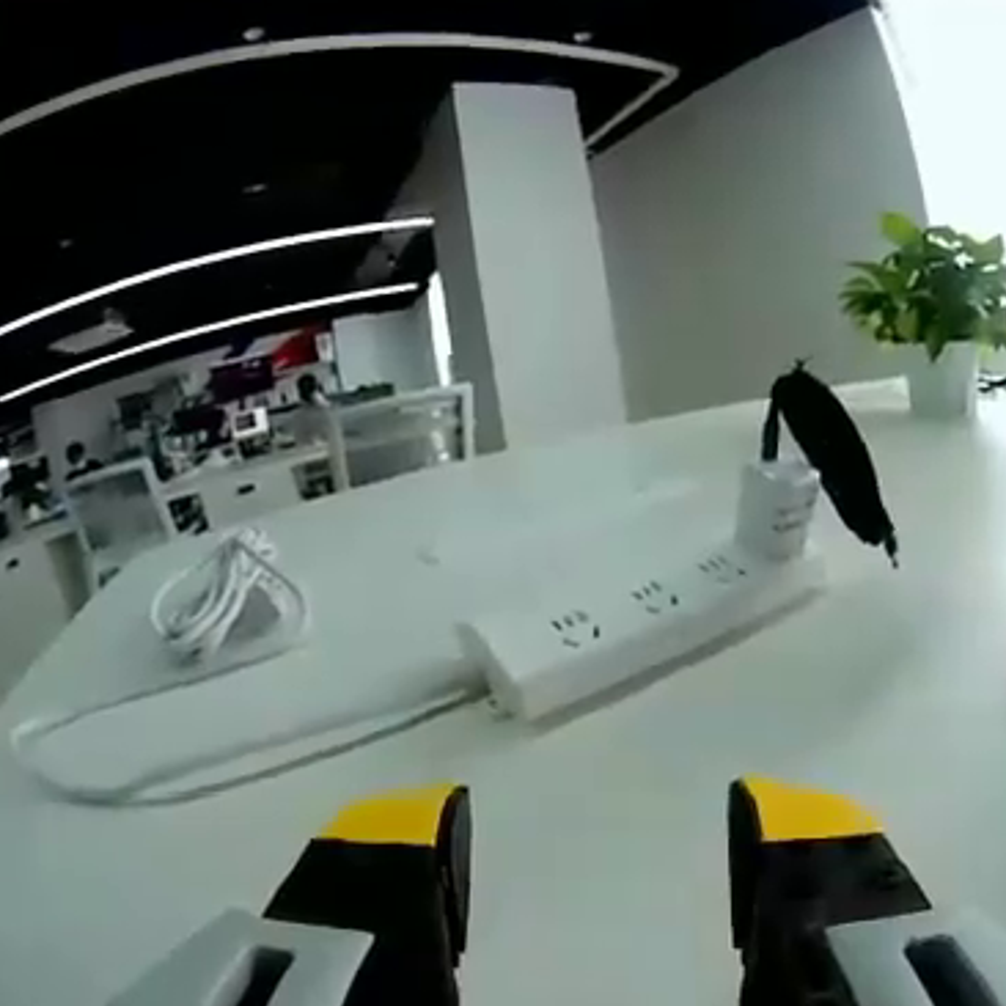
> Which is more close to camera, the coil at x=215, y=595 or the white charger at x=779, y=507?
The white charger is nearer.
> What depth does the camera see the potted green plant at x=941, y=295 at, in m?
Depth: 0.771 m.
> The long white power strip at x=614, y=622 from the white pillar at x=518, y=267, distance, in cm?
roughly 319.5 cm
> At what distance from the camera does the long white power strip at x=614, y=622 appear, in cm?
Close to 26.9 cm.
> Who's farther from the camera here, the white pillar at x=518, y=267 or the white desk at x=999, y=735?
It's the white pillar.
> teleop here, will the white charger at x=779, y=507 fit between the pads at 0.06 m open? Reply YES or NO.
YES
